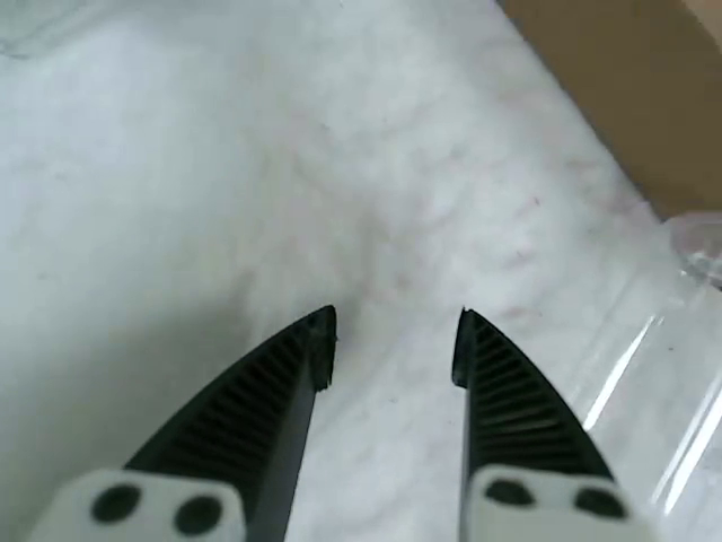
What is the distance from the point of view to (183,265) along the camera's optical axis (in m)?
0.151

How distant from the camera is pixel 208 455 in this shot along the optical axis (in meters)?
0.085

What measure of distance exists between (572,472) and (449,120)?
0.418 feet

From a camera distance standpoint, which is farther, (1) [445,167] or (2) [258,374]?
(1) [445,167]

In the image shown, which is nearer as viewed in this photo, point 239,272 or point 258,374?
point 258,374

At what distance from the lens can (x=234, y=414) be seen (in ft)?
0.315

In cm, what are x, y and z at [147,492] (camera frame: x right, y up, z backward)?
(-3.1, -3.1, -7.1)

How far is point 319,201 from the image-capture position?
16.3 centimetres

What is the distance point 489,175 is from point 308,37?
0.078m

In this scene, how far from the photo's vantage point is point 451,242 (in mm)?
167

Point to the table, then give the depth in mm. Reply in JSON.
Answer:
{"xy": [169, 169], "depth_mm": 157}

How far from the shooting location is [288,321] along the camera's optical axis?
0.502 ft

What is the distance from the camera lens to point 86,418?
0.138 metres

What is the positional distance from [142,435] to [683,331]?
169 millimetres

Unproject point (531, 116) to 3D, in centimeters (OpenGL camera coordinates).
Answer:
(5.7, 5.5, -18.1)

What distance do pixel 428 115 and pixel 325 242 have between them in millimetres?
58

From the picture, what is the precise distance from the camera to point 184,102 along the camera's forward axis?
0.162 meters
